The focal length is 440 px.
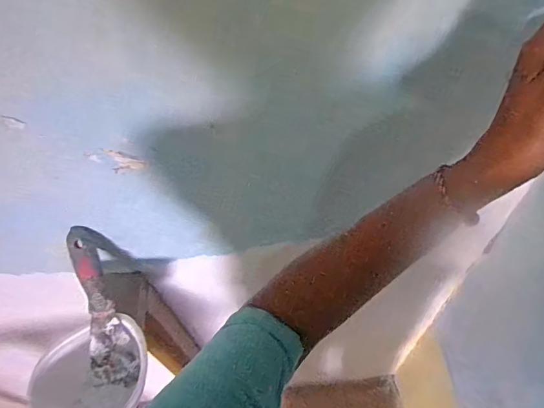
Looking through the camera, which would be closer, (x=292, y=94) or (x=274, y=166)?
(x=292, y=94)

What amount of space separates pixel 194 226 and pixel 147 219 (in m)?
0.061

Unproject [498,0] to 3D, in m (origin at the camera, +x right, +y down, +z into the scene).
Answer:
(0.171, -0.153, 0.330)

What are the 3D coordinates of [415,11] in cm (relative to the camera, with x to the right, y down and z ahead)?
(11.1, -14.9, 33.8)

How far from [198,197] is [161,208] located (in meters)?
0.064

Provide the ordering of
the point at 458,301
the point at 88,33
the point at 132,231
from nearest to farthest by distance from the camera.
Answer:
the point at 88,33, the point at 132,231, the point at 458,301

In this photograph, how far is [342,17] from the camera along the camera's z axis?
345 millimetres

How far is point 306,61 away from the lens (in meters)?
0.374

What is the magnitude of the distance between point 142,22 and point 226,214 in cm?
25.5

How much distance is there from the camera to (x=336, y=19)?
0.346 meters

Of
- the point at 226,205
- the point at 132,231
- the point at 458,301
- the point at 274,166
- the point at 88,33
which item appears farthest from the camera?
the point at 458,301

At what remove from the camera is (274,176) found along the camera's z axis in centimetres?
46.4

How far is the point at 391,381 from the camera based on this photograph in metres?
1.287

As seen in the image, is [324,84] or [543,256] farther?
[543,256]

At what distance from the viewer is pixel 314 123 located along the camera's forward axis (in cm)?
41.4

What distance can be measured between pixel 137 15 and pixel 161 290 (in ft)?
1.527

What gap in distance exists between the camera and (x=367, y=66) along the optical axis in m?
0.374

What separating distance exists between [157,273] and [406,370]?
37.18 inches

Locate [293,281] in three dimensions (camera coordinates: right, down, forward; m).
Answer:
(0.017, 0.063, 0.352)

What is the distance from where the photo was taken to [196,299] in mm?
728

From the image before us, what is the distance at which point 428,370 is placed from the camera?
1272 mm

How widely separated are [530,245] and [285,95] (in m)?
0.387

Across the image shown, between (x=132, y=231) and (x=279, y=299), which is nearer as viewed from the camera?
(x=279, y=299)
